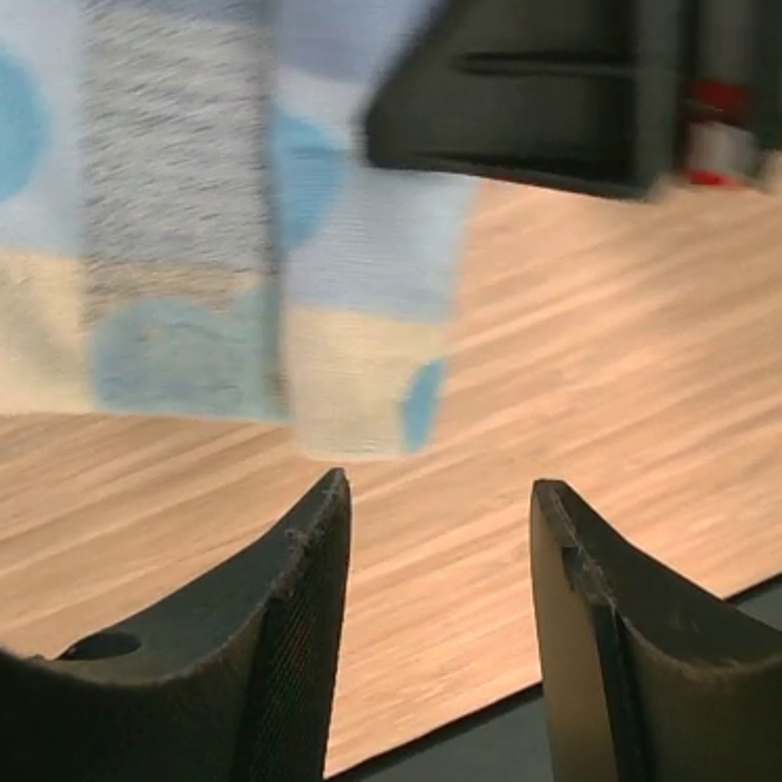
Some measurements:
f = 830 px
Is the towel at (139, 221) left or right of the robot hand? Left
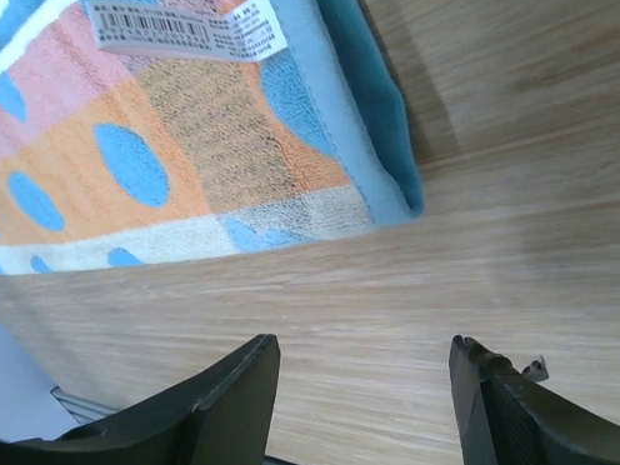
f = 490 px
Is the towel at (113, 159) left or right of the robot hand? Left
